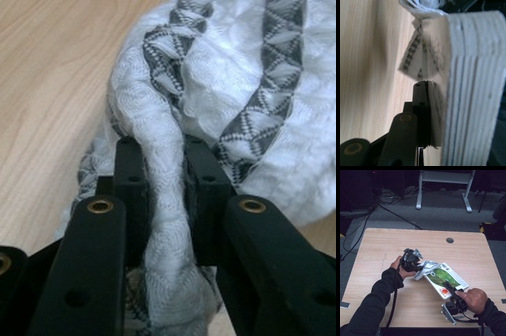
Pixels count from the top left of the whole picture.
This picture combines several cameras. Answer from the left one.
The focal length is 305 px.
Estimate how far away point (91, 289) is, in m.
0.052
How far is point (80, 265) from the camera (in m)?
0.057
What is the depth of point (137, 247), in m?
0.087
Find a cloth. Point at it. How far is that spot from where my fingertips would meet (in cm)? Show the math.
Where the fingertips would meet: pixel (165, 173), depth ≈ 11.2 cm
Cloth: pixel (233, 84), depth ≈ 11.8 cm
Forward = object depth - fingertip depth = 11.8 - 11.2 = 0.6 cm
Right of the fingertips ≈ 2.7 cm
Down from the fingertips ≈ -3.5 cm
Distance = √(forward² + right² + down²) = √(0.6² + 2.7² + (-3.5)²) = 4.5 cm
